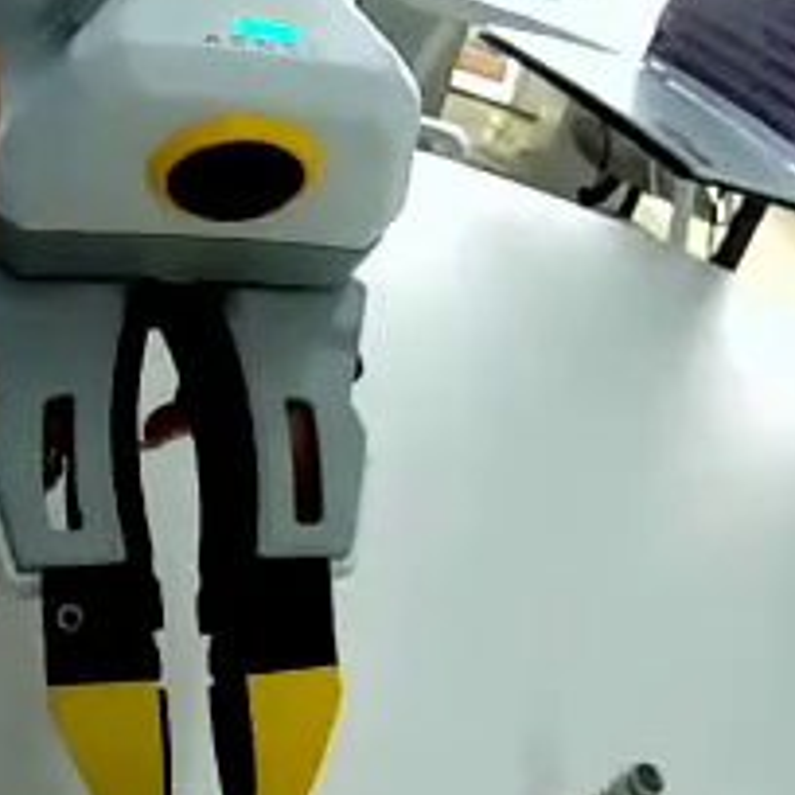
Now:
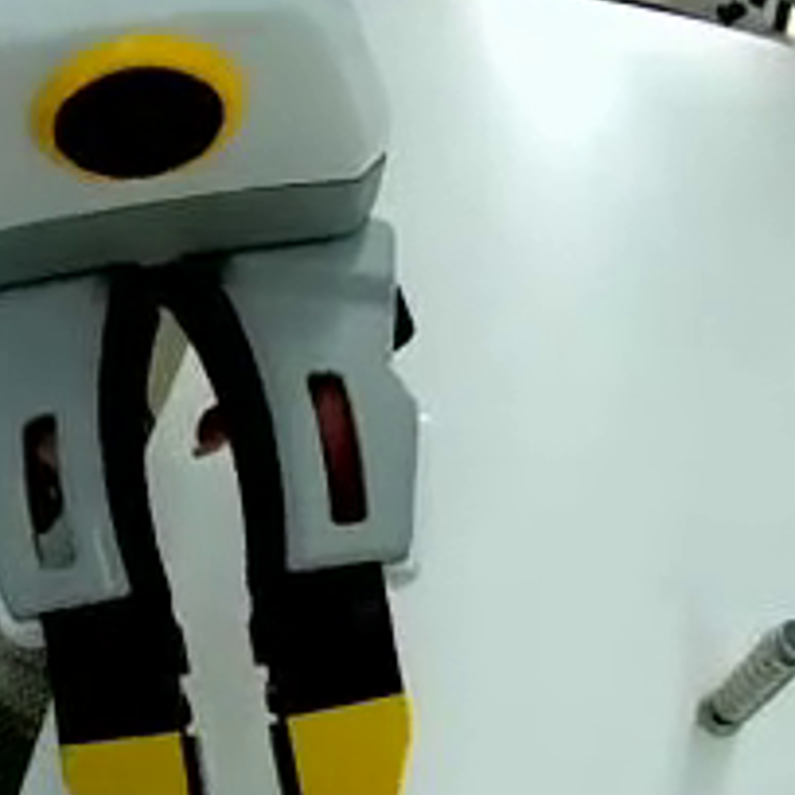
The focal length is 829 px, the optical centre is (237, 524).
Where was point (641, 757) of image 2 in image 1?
out of view
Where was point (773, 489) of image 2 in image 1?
[612, 644]
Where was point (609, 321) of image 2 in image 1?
[467, 477]
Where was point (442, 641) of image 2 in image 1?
hidden
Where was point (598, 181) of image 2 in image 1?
[464, 344]
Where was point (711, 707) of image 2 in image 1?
out of view
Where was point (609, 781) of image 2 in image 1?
out of view
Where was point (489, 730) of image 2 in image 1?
out of view
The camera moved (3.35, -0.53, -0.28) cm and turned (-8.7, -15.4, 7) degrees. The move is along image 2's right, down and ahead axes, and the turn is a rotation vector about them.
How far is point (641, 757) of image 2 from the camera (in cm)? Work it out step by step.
In image 1: out of view, so can't triangulate
Depth ≈ 23.2 cm
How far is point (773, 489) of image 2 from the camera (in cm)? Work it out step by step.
In image 1: (612, 644)
Lens distortion: too large to triangulate
Depth ≈ 28.1 cm
